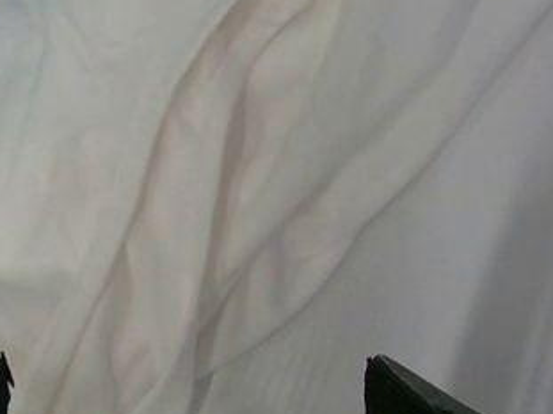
1. What distance separates point <230, 169> from the camera?
248 millimeters
2. Depth estimate for point <520, 41>, please.
282 millimeters
3. Say the depth of point <48, 342>.
253 millimeters
4. Where along the depth axis is point <157, 215>, counting from the camera?
248 millimeters
